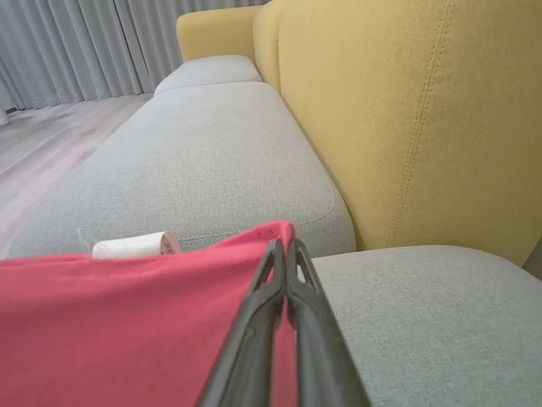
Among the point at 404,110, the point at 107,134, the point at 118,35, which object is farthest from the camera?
the point at 118,35

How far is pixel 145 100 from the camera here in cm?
279.0

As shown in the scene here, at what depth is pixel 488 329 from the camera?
0.678 feet

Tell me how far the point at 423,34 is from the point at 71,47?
3.526 metres

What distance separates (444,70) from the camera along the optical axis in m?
0.285

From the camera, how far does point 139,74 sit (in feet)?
9.861

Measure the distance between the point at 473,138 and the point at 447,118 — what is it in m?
0.041

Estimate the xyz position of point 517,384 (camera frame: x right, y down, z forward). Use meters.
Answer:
(0.168, 0.123, 0.166)

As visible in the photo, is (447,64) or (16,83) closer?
(447,64)

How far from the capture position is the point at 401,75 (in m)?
0.321

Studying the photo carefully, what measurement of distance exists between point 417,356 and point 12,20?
3.931m

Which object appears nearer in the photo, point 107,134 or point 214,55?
point 107,134

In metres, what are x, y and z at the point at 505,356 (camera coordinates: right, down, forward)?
(0.174, 0.113, 0.185)

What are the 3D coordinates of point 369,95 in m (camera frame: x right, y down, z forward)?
(0.135, -0.148, 0.387)

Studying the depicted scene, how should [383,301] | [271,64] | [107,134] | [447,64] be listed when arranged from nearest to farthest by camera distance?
[383,301] → [447,64] → [271,64] → [107,134]

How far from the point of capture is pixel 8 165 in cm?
165.3

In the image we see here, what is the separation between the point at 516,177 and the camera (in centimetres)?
33.8

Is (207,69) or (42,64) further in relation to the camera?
(42,64)

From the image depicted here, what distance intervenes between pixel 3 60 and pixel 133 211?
3.621 m

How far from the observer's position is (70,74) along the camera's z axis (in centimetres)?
292.1

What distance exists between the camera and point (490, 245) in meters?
0.398

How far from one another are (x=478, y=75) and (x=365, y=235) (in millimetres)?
254

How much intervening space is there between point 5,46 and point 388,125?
12.604 ft
